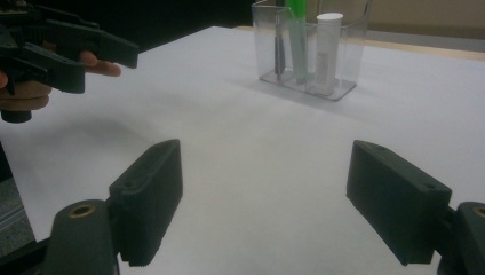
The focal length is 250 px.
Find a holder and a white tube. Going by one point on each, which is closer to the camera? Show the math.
Holder: at (309, 48), depth ≈ 28.5 cm
White tube: at (328, 20), depth ≈ 25.8 cm
Depths: 25.8 < 28.5
Closer to the camera: white tube
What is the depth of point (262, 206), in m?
0.19
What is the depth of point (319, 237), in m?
0.17
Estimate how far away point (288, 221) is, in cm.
17.9
